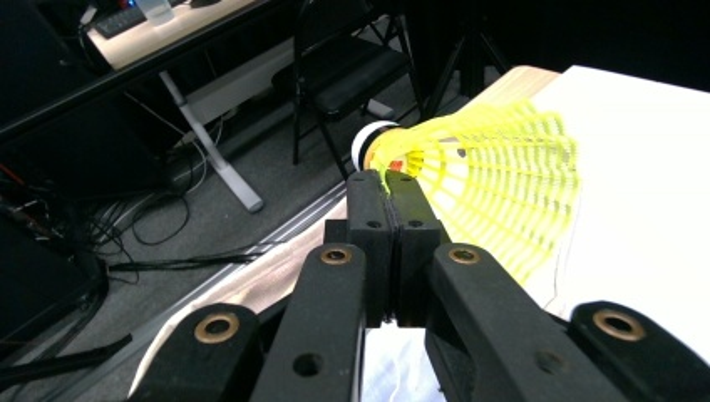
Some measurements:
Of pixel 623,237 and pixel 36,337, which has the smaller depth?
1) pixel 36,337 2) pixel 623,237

2

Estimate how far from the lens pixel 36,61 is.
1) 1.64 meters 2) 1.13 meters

2

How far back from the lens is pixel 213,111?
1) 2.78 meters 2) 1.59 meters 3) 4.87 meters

2

